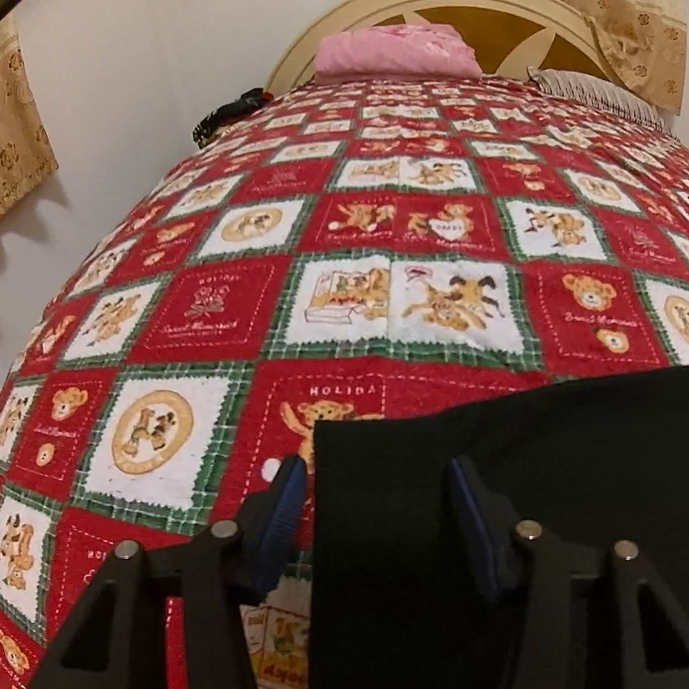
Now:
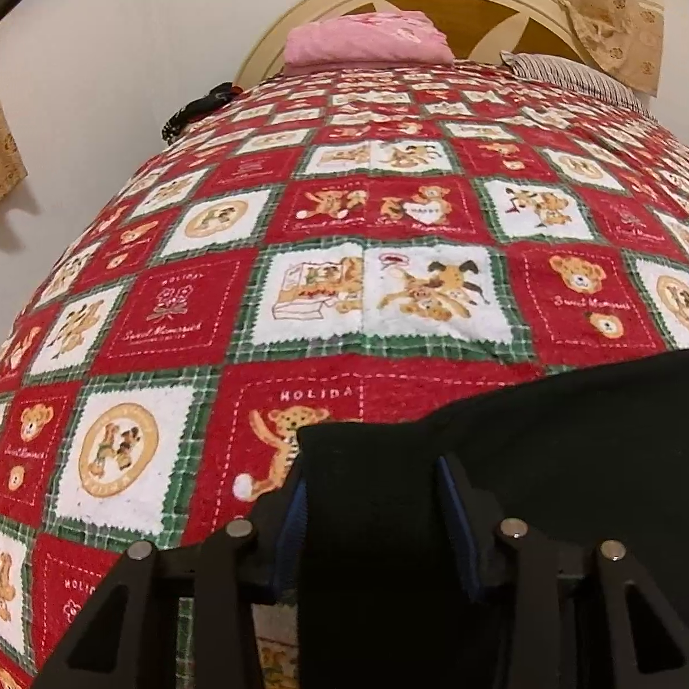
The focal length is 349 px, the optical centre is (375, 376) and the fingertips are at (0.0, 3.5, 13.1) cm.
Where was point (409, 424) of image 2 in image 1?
[426, 421]
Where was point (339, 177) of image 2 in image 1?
[369, 191]
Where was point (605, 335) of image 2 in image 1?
[611, 350]
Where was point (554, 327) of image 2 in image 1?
[563, 341]
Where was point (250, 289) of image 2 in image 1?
[284, 293]
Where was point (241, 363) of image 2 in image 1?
[274, 359]
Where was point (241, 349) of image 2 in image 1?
[275, 346]
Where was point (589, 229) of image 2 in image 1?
[603, 250]
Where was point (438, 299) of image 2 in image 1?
[457, 311]
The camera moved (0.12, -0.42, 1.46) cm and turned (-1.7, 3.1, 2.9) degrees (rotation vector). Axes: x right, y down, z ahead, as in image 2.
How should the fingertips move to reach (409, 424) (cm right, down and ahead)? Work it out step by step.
Same point in image 1: (426, 421)
Lens distortion: small
Corrected for the turn = (426, 421) rotated by (1.7, -3.1, -2.9) degrees = (409, 408)
Disparity in y = 408 − 424 = -16 px
Pixels from centre = 408 − 376 = 32 px
Depth = (focal length × move down − pixels from centre × move ahead) ÷ disparity = (349 × (-0.42) − 32 × 1.46) ÷ (-16) = (-146.58 − 46.72) ÷ (-16) = -193.3 ÷ (-16) = 12.1 cm
Right of the camera = (x − centre x) × depth ÷ focal length = (409 − 375) × 12.1 ÷ 349 = 1.2 cm
Down from the camera = (y − centre y) × depth ÷ focal length = (424 − 376) × 12.1 ÷ 349 = 1.7 cm
From the fingertips = (right, down, depth) − fingertips = (1.2, 1.7, 12.1) − (0.0, 3.5, 13.1) = (1.2, -1.8, -1.0) cm
Would the fingertips close on that exact spot? no
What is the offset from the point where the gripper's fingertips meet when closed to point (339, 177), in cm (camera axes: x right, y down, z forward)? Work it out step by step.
Same point in image 1: (369, 191)
Lens distortion: too large to triangulate
Depth ≈ 23.7 cm
Right of the camera ≈ -2.8 cm
Down from the camera ≈ -15.4 cm
From the fingertips = (right, down, depth) − fingertips = (-2.8, -15.4, 23.7) − (0.0, 3.5, 13.1) = (-2.8, -18.9, 10.6) cm
Would the fingertips close on that exact spot? no
